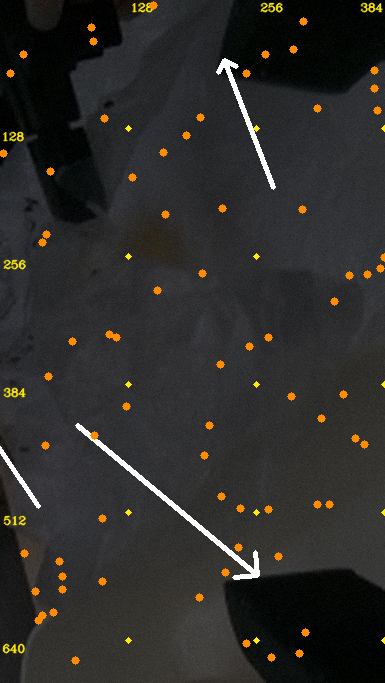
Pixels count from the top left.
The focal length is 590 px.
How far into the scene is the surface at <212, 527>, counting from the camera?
22.2 cm.
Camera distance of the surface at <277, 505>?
24.0 cm.
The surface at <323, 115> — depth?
29.5 cm.
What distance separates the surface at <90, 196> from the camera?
27.3 cm.
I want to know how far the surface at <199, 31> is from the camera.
37.8 cm.
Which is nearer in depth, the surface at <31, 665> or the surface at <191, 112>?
The surface at <31, 665>.
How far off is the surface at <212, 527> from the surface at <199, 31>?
30.4 cm.
